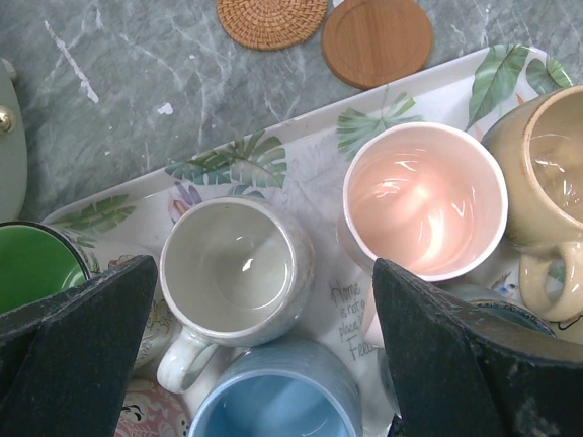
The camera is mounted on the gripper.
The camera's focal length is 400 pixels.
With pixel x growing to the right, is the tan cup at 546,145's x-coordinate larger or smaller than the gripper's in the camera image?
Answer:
larger
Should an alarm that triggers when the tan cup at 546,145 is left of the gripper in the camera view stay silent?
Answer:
yes
